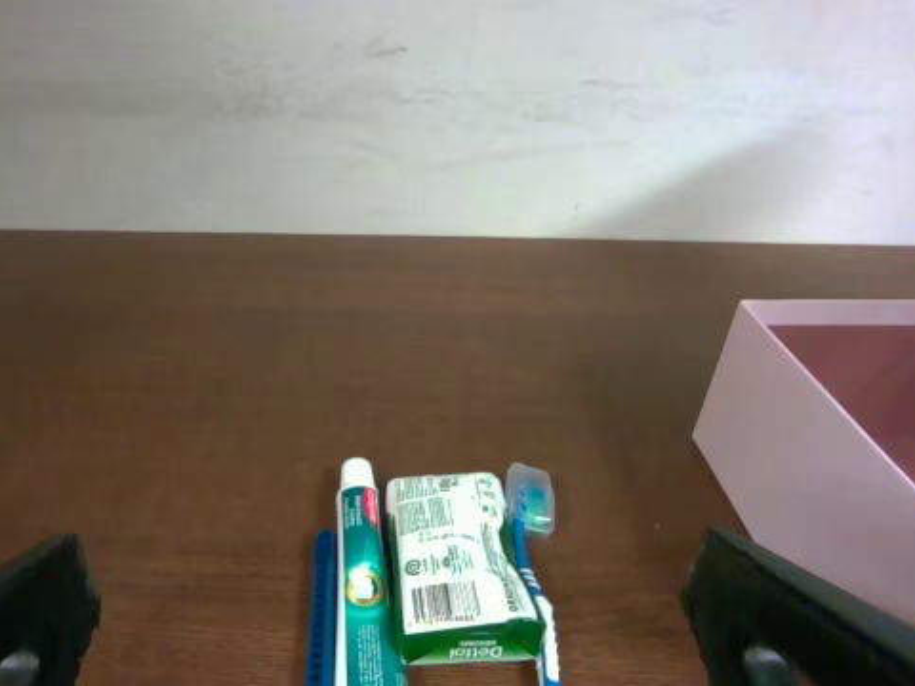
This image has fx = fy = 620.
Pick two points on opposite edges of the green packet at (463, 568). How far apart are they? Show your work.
True span: about 5.1 cm
Endpoints: (392, 574), (514, 565)
Span in the image = sqrt((514 - 392)^2 + (574 - 565)^2) = 122 px
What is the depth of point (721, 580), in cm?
8.7
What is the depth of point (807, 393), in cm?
26.4
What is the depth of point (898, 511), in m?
0.212
